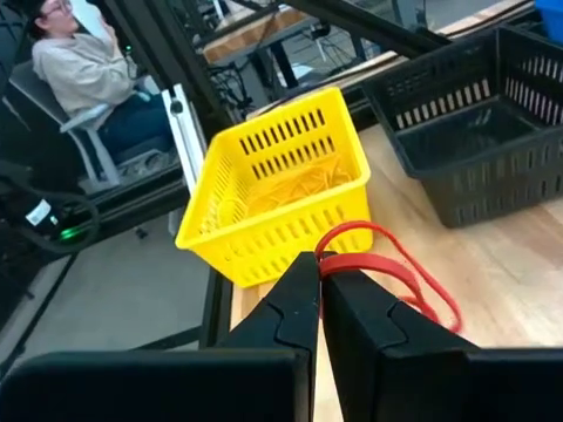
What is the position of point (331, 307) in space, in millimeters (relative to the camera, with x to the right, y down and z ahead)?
(12, 23, 90)

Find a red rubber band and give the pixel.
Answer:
(393, 272)

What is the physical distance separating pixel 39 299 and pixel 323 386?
2575mm

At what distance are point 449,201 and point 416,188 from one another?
0.063 meters

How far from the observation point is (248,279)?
237 mm

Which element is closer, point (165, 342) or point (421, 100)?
point (421, 100)

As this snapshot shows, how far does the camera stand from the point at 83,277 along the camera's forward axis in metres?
2.263

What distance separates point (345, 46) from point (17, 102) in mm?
2131

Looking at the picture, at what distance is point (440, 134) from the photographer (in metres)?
0.291

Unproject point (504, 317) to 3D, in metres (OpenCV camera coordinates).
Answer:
(0.097, 0.046, 0.163)

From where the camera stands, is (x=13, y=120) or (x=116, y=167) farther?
(x=13, y=120)

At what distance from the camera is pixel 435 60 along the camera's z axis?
0.960ft

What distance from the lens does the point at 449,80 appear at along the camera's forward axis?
0.299 metres

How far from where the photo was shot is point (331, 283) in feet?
0.290

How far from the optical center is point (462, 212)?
0.659 ft

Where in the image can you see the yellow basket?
(273, 201)

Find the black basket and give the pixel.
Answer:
(503, 134)

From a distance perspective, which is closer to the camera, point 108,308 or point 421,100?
point 421,100

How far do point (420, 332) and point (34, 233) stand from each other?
44.8 centimetres

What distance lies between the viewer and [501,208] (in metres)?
0.200
